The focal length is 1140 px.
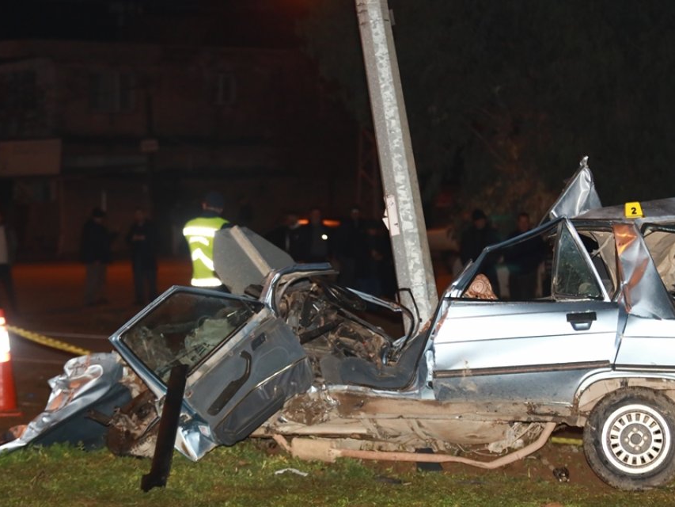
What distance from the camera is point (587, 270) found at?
23.9ft

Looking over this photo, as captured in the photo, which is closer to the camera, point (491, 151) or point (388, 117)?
point (388, 117)

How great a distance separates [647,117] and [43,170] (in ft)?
101

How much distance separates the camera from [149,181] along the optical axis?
142 feet

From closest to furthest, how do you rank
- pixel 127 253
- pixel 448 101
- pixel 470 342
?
pixel 470 342 → pixel 448 101 → pixel 127 253

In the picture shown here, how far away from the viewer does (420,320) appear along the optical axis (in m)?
8.71

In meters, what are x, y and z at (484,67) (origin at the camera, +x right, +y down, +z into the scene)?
(2.15, -2.72, 16.63)

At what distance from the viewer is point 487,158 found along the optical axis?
18.3 metres

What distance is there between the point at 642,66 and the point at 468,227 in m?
3.43

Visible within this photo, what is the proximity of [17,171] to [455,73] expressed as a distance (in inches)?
1172

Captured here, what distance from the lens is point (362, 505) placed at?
21.4 feet

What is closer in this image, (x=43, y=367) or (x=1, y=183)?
(x=43, y=367)

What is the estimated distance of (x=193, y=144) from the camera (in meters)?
45.9

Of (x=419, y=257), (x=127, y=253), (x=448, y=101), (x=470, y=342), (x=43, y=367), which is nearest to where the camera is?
(x=470, y=342)

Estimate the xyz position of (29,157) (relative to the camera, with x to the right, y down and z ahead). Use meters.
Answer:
(-11.52, -3.60, 42.92)

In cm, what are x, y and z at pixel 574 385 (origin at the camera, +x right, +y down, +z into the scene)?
(147, 82, 703)

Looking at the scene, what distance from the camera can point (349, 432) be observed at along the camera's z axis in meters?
7.44

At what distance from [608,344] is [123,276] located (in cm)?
2289

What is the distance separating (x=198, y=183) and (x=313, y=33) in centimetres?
2766

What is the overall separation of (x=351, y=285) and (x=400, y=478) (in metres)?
9.80

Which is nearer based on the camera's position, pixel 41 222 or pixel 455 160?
pixel 455 160

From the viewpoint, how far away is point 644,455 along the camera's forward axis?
7034mm

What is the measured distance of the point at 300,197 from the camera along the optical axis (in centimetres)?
4708
